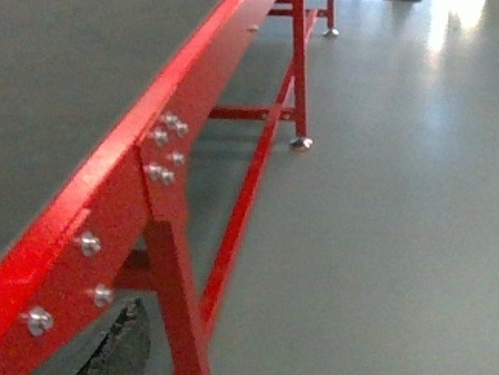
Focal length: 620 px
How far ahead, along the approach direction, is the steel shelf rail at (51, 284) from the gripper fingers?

about 27.4cm

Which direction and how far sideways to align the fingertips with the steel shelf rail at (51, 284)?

left by 22.7cm

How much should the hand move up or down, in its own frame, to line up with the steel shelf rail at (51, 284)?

down by 22.4cm

